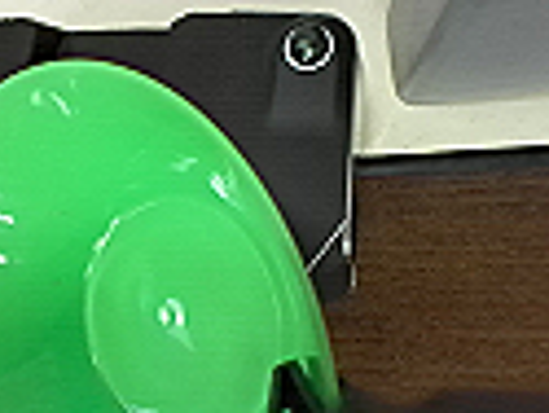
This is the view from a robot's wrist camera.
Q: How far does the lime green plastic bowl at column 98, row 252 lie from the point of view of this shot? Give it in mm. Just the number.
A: 180
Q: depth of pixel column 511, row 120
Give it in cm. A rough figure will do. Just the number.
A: 67
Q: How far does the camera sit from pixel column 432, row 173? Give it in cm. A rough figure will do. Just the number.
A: 69
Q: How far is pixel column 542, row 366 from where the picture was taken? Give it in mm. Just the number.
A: 637
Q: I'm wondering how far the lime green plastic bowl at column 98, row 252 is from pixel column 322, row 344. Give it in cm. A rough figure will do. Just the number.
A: 11
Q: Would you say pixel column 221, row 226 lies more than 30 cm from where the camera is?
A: No.
